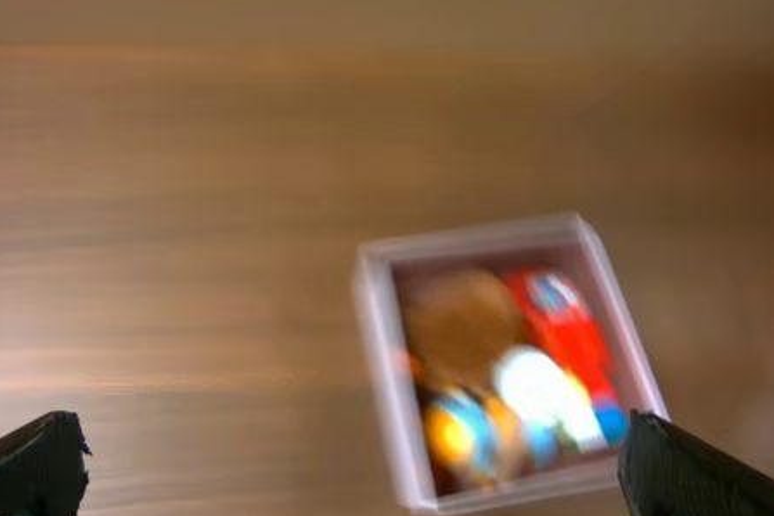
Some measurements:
[request] You're trying to reach the container at (553, 239). Move left or right?
[reply] right
[request] Along the tool's pointing axis, how far past the tip is the container at (553, 239)? (Unit: millimetres) No need to be exact.
[reply] 363
